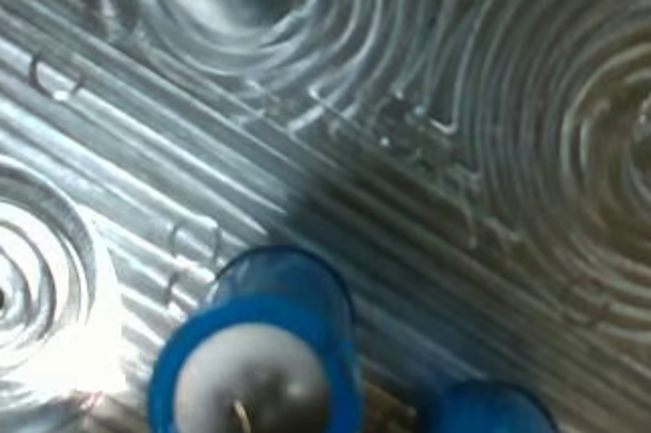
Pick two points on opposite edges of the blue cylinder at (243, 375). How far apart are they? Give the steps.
True size ≈ 1.8 cm
Opposite edges: (152, 375), (358, 375)
Apparent size = 358 - 152 = 206 px
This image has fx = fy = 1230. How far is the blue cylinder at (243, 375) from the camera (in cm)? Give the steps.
Distance from the camera = focal length * true size / apparent size = 1230 * 1.8 / 206 = 10.7 cm
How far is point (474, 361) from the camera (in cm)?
15.3
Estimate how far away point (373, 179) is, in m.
0.151
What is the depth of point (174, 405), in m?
0.105
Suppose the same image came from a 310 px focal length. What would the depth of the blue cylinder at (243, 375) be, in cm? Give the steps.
Distance from the camera = focal length * true size / apparent size = 310 * 1.8 / 206 = 2.7 cm
